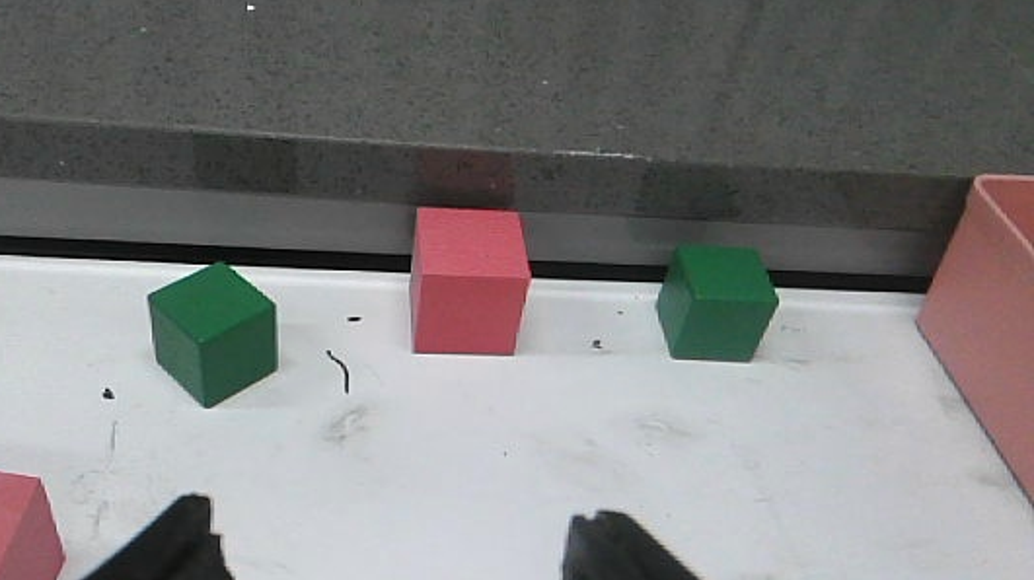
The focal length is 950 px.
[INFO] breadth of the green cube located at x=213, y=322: 6.9 centimetres
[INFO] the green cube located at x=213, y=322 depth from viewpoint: 48.2 centimetres
